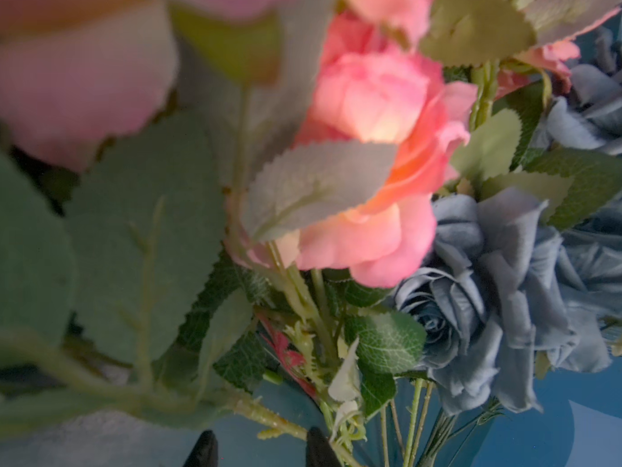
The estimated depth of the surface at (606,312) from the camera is 0.14 m.
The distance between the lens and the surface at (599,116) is 0.15 m.
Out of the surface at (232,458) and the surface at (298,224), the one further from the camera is the surface at (232,458).
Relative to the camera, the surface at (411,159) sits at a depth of 0.06 m.
